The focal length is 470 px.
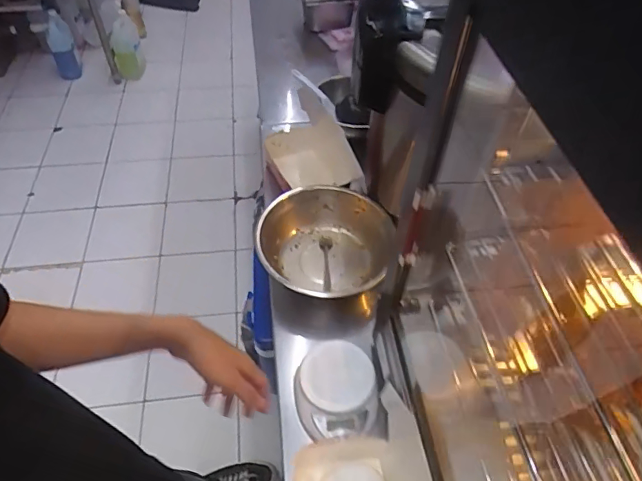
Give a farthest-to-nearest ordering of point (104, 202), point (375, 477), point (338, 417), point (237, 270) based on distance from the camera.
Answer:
point (104, 202), point (237, 270), point (338, 417), point (375, 477)

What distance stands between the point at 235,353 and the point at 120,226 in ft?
5.86

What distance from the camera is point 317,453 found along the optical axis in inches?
24.20

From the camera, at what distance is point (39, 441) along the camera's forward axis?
0.36 m

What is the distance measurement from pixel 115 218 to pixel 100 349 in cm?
179.9

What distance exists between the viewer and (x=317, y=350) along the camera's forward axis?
0.70 meters

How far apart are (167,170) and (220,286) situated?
0.77 metres

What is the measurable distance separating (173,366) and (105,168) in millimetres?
1354

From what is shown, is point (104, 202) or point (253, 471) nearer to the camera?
point (253, 471)

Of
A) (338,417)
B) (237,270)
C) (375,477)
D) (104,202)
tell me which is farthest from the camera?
(104,202)

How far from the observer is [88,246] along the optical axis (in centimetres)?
214.1

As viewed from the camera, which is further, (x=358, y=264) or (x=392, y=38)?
(x=358, y=264)

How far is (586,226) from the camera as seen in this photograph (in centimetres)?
37.1

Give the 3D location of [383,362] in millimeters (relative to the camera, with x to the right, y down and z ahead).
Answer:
(85, 167, 643)

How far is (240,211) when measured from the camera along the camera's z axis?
213.9cm

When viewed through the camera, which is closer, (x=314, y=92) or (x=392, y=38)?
(x=392, y=38)

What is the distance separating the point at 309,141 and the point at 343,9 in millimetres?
538

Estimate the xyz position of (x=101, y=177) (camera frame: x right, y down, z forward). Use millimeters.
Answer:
(-1116, -321, 2383)

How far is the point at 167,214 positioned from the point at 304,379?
1.68 meters

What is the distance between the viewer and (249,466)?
1.38 m

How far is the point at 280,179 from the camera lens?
35.94 inches

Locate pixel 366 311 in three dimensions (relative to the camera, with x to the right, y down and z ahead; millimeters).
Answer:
(85, 134, 877)

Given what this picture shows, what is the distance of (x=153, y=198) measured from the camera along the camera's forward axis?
87.39 inches
